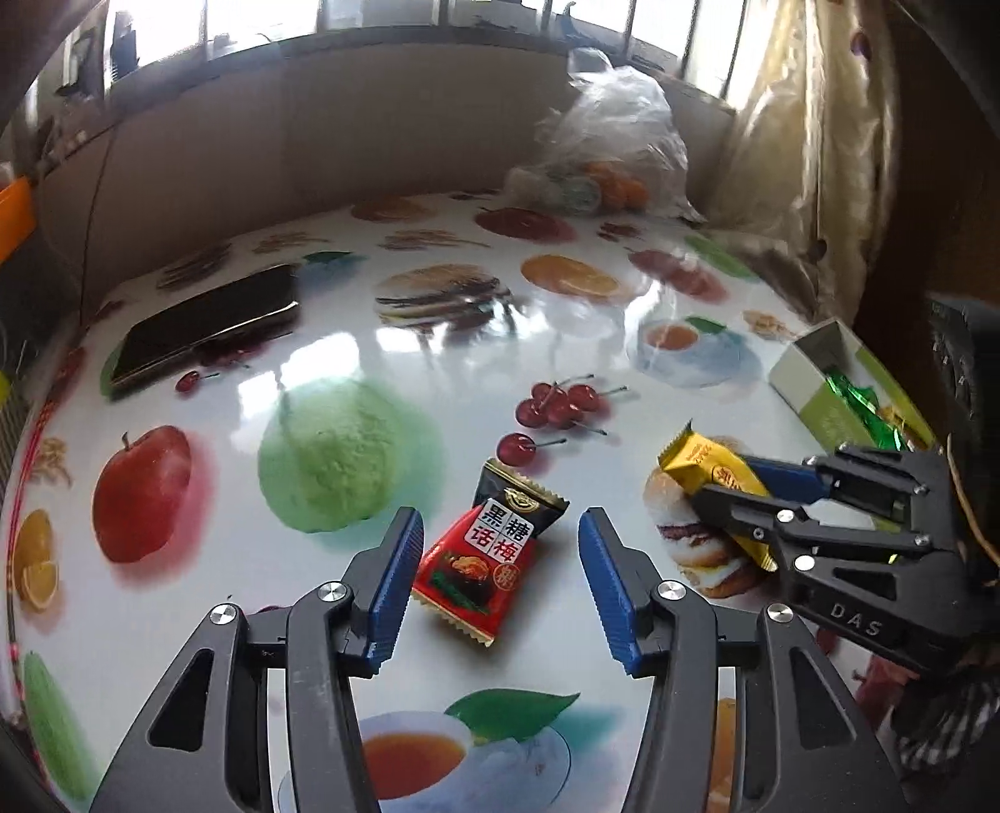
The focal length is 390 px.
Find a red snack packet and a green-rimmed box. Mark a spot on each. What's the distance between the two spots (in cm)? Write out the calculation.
Red snack packet: at (474, 568), depth ≈ 12.6 cm
Green-rimmed box: at (800, 391), depth ≈ 20.3 cm
Difference across the image ≈ 22.8 cm
Depth difference = 20.3 - 12.6 = 7.7 cm
Distance = √(difference across the image² + depth difference²) = √(22.8² + 7.7²) = 24.1 cm
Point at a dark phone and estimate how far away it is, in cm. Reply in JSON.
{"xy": [255, 303], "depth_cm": 21.8}
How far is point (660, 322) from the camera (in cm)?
25.9
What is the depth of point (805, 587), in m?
0.083
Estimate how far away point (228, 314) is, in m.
0.210
